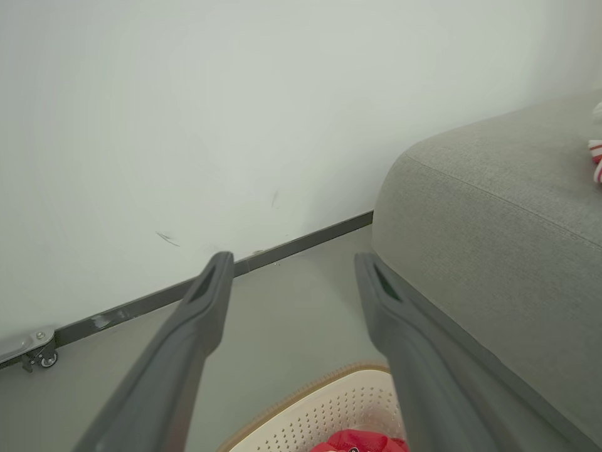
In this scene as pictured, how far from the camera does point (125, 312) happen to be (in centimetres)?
73.4

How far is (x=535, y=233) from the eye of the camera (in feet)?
1.251

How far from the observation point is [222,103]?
2.053 feet

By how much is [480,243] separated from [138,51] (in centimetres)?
63.6

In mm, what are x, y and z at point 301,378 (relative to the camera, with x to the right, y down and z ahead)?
(1, 304, 591)

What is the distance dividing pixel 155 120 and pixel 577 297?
2.322ft

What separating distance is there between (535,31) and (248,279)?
113.3 centimetres

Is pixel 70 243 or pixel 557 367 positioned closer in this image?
pixel 557 367

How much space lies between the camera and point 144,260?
27.71 inches

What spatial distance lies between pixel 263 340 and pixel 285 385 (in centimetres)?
11.9

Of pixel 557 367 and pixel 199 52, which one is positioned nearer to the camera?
pixel 557 367

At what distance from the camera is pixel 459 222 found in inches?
18.46

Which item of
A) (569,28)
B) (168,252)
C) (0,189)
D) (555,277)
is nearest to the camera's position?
(555,277)

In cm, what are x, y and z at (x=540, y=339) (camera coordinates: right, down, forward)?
(31.7, 15.1, 38.6)

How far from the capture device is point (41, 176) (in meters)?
0.537

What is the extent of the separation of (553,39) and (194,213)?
123.7 centimetres

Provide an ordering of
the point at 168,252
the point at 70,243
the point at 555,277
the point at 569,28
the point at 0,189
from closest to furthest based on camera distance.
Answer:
the point at 555,277
the point at 0,189
the point at 70,243
the point at 168,252
the point at 569,28

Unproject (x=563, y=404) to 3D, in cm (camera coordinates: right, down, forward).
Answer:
(35.5, 24.1, 38.1)

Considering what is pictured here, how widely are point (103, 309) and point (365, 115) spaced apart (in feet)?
2.640

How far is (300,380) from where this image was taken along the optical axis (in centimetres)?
58.9

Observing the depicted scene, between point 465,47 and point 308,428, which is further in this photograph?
point 465,47

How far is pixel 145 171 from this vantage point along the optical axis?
61.7 cm

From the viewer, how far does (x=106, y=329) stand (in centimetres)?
72.2
